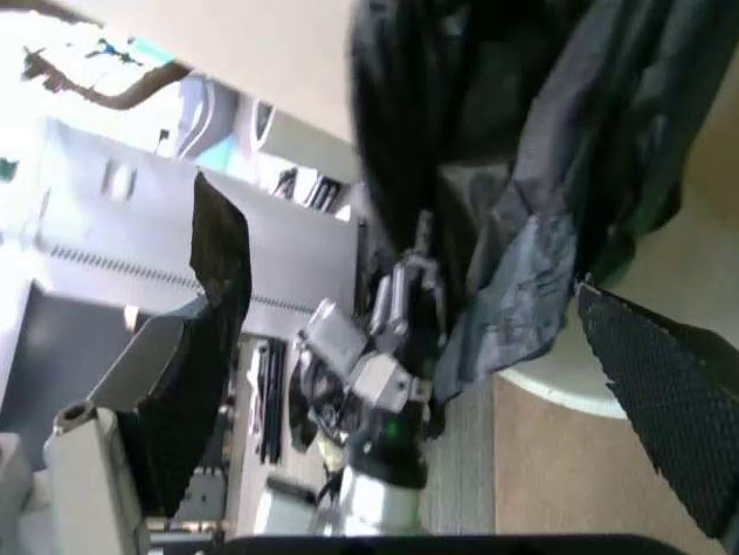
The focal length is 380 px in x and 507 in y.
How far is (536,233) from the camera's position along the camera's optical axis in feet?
0.602

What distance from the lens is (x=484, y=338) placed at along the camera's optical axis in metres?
0.209

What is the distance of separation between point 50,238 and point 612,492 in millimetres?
1334

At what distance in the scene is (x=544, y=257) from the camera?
18.1cm

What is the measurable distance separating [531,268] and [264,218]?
1170mm

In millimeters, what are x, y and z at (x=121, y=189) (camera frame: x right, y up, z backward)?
(-718, 191, -1087)

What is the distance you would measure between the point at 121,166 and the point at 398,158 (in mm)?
1132

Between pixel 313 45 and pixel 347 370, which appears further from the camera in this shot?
pixel 313 45

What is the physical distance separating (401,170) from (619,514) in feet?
1.948

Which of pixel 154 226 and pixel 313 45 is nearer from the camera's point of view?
pixel 313 45

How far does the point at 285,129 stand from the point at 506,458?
826 millimetres

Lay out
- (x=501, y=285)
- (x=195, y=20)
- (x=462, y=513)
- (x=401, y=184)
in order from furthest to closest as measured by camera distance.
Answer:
(x=462, y=513)
(x=195, y=20)
(x=401, y=184)
(x=501, y=285)

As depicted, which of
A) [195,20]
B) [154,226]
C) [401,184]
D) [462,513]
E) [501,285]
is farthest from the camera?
[154,226]

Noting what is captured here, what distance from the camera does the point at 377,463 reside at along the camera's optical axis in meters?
0.277

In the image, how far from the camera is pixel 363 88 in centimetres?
22.9

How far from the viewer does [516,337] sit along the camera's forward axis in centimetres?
19.2

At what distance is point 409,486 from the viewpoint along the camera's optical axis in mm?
279

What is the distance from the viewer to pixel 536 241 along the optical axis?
0.600ft

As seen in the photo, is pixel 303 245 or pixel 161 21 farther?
pixel 303 245

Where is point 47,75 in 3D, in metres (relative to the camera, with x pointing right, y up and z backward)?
(-0.821, 0.386, -0.957)

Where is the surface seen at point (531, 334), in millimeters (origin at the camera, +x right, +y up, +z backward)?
(79, -21, -186)

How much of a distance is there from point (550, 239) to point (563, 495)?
0.633m

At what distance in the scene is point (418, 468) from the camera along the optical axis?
28.5 centimetres
